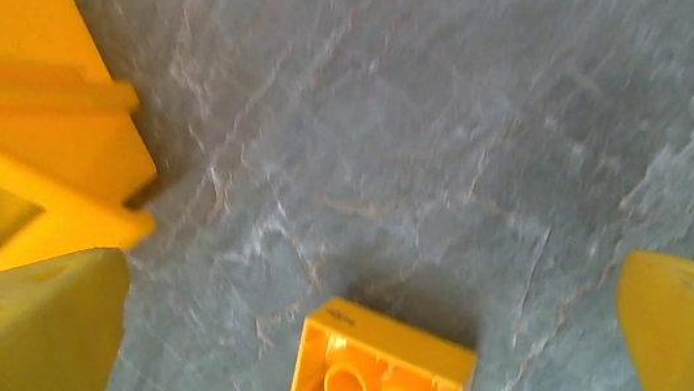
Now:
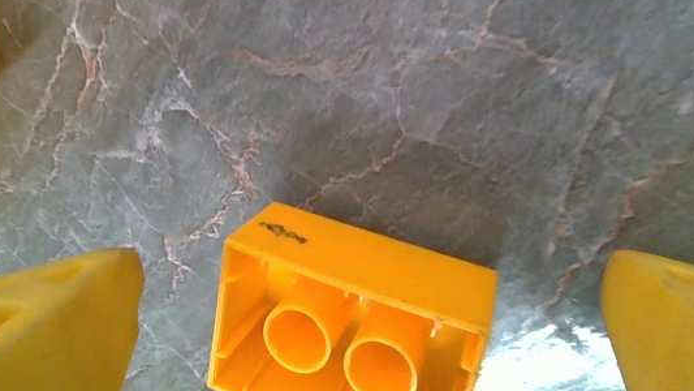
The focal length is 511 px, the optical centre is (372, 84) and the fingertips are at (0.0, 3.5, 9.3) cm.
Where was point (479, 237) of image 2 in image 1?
[468, 330]
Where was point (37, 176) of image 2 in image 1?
[172, 268]
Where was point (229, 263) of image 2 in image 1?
[306, 335]
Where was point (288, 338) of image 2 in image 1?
[339, 388]
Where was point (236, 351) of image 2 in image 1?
out of view
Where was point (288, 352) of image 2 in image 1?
out of view
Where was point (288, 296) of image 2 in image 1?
[341, 360]
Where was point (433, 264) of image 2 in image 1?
[436, 345]
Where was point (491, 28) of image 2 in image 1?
[474, 192]
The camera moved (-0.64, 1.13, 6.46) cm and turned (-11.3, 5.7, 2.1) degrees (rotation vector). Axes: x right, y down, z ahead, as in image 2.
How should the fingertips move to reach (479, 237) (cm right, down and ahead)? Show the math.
In image 1: (468, 330)
Lens distortion: small
Without the rotation = (468, 330) rotated by (11.3, -5.7, -2.1) degrees = (418, 210)
Disparity in x = 418 − 479 = -61 px
Pixels from centre = 418 − 372 = 46 px
Depth = (focal length × move right − pixels from centre × move ahead) / disparity = (511 × (-0.64) − 46 × 6.46) / (-61) = (-327.04 − 297.16) / (-61) = -624.2 / (-61) = 10.2 cm
Right of the camera = (x − centre x) × depth / focal length = (479 − 372) × 10.2 / 511 = 2.1 cm
Down from the camera = (y − centre y) × depth / focal length = (237 − 84) × 10.2 / 511 = 3.1 cm
Offset = (right, down, depth) − fingertips = (2.1, 3.1, 10.2) − (0.0, 3.5, 9.3) = (2.1, -0.4, 0.9) cm
If I closed now, would that point be between the fingertips? maybe
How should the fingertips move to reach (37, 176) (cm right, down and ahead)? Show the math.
In image 1: (172, 268)
Lens distortion: small
Without the rotation = (172, 268) rotated by (11.3, -5.7, -2.1) degrees = (128, 174)
Disparity in x = 128 − 37 = 91 px
Pixels from centre = 128 − 372 = -244 px
Depth = (focal length × move right − pixels from centre × move ahead) / disparity = (511 × (-0.64) − (-244) × 6.46) / 91 = (-327.04 − (-1576.24)) / 91 = 1249.2 / 91 = 13.7 cm
Right of the camera = (x − centre x) × depth / focal length = (37 − 372) × 13.7 / 511 = -9.0 cm
Down from the camera = (y − centre y) × depth / focal length = (176 − 84) × 13.7 / 511 = 2.5 cm
Offset = (right, down, depth) − fingertips = (-9.0, 2.5, 13.7) − (0.0, 3.5, 9.3) = (-9.0, -1.0, 4.4) cm
If I closed now, would that point be between the fingertips? no
